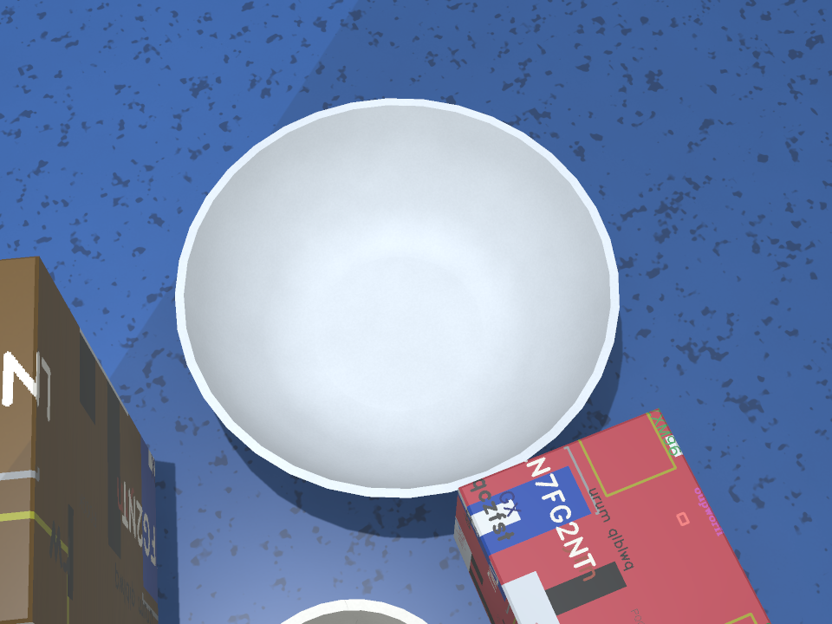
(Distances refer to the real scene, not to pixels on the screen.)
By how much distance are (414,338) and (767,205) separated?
0.149 m

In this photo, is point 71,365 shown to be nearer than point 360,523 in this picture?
Yes

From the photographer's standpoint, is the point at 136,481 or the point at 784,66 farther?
the point at 784,66

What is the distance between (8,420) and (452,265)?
0.222 m

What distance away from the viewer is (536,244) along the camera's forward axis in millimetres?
480

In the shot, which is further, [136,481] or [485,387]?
[485,387]

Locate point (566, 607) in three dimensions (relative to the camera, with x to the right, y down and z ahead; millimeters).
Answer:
(44, 87, 385)

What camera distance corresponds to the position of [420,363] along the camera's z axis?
47.6 cm

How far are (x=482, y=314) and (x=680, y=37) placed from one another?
154 millimetres

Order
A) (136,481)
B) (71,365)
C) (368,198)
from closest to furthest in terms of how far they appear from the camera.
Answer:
(71,365), (136,481), (368,198)

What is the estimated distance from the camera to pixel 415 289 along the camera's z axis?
489 millimetres

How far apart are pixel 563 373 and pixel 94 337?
0.174m

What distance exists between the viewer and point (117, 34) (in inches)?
21.38

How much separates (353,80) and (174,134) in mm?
75

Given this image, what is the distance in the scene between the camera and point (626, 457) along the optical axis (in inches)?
15.91

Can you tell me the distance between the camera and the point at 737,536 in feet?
1.486

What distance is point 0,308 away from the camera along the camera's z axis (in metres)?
0.315

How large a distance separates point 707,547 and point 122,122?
0.285 m

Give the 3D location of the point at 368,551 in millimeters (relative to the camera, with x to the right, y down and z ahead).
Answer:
(-16, 83, 451)

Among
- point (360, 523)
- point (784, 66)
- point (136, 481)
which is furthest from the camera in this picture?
point (784, 66)

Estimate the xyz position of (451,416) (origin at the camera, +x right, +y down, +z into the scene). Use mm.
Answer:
(13, 37, 467)

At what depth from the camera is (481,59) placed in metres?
0.538

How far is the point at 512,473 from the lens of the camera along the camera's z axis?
0.402m
